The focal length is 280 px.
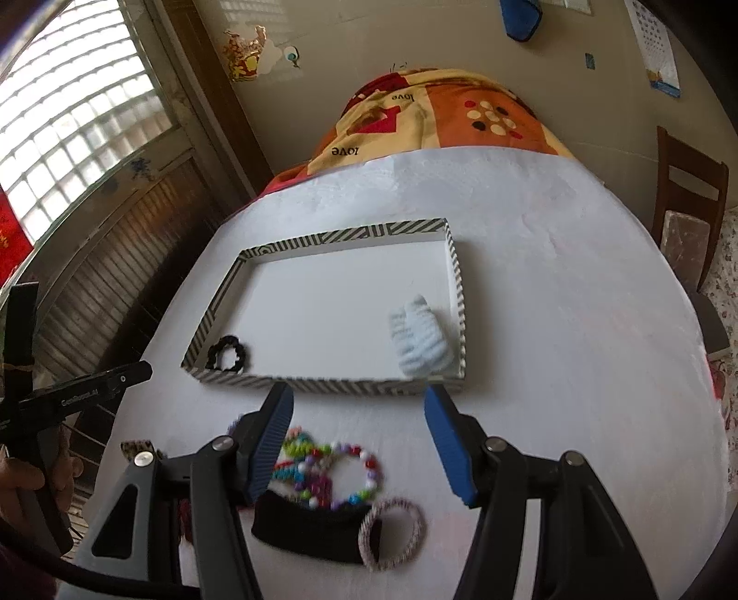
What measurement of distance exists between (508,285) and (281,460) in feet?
1.000

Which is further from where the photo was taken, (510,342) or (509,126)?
(509,126)

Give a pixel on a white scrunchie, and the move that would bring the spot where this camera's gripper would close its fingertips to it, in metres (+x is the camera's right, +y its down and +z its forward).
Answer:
[422,339], offset (0.056, -0.016, 0.109)

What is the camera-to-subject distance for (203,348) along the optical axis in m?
0.342

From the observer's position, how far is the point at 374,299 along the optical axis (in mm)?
332

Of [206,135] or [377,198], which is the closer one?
[377,198]

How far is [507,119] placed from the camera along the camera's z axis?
1.368ft

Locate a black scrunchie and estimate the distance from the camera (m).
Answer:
[228,352], 0.343 m

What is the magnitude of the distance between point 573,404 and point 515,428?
0.063 metres

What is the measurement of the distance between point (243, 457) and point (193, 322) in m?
0.416

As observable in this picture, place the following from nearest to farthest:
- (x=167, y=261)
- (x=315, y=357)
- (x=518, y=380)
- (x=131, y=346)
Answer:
(x=518, y=380) < (x=315, y=357) < (x=131, y=346) < (x=167, y=261)

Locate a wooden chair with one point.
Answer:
(687,184)

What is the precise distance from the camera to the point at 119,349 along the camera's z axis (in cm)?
43.5

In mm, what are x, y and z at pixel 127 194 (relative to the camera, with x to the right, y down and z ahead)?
(-494, -262, 418)

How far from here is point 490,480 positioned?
0.202 ft

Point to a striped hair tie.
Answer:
(397, 531)

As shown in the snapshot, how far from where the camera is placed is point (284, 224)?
47.9 centimetres

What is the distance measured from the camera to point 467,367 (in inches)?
9.76

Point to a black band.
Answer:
(313, 526)

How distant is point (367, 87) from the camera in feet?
1.793

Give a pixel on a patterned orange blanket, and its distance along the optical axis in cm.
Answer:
(438, 111), 47.3 cm

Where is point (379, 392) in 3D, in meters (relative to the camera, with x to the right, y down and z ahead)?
(0.021, 0.070, 0.248)

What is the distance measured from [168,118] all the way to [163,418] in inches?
27.74
